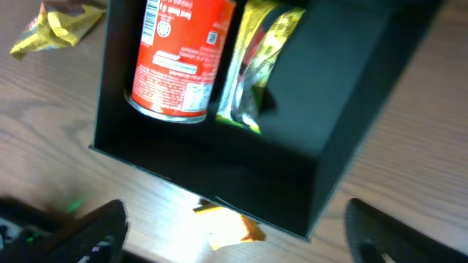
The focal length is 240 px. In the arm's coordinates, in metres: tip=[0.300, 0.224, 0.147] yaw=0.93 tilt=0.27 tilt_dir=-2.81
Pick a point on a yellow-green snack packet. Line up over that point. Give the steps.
Yellow-green snack packet: pixel (270, 18)
Where the gripper would land: (267, 124)
Gap right in the image ≈ 0.003 m
Gap up in the image ≈ 0.092 m
Image right, in the arm's axes = (cos(yaw), sin(yaw)) = (cos(0.93), sin(0.93)) = (0.598, 0.802)
Image up, in the arm's axes = (-sin(yaw), cos(yaw)) = (-0.802, 0.598)
Move = gap right · image right + gap up · image up = 0.003 · (0.598, 0.802) + 0.092 · (-0.802, 0.598) = (-0.072, 0.057) m
Target = tip + move = (0.300, 0.224) + (-0.072, 0.057) = (0.228, 0.281) m
Distance to move = √((-0.072)² + 0.057²) = 0.092 m
Already lined up (within 0.02 m)? 0.092 ≥ 0.02, so no
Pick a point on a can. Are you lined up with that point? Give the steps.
Can: pixel (186, 24)
Where the gripper would land: (267, 124)
Gap right in the image ≈ -0.054 m
Gap up in the image ≈ 0.086 m
Image right, in the arm's axes = (cos(yaw), sin(yaw)) = (cos(0.93), sin(0.93)) = (0.598, 0.802)
Image up, in the arm's axes = (-sin(yaw), cos(yaw)) = (-0.802, 0.598)
Move = gap right · image right + gap up · image up = -0.054 · (0.598, 0.802) + 0.086 · (-0.802, 0.598) = (-0.101, 0.008) m
Target = tip + move = (0.300, 0.224) + (-0.101, 0.008) = (0.199, 0.232) m
Distance to move = √((-0.101)² + 0.008²) = 0.101 m
Lined up (within 0.02 m)? 0.101 ≥ 0.02, so no
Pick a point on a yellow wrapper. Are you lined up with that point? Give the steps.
Yellow wrapper: pixel (63, 21)
Where the gripper would land: (267, 124)
Gap right in the image ≈ -0.185 m
Gap up in the image ≈ 0.096 m
Image right, in the arm's axes = (cos(yaw), sin(yaw)) = (cos(0.93), sin(0.93)) = (0.598, 0.802)
Image up, in the arm's axes = (-sin(yaw), cos(yaw)) = (-0.802, 0.598)
Move = gap right · image right + gap up · image up = -0.185 · (0.598, 0.802) + 0.096 · (-0.802, 0.598) = (-0.188, -0.091) m
Target = tip + move = (0.300, 0.224) + (-0.188, -0.091) = (0.112, 0.133) m
Distance to move = √((-0.188)² + (-0.091)²) = 0.209 m
Lined up (within 0.02 m)? 0.209 ≥ 0.02, so no
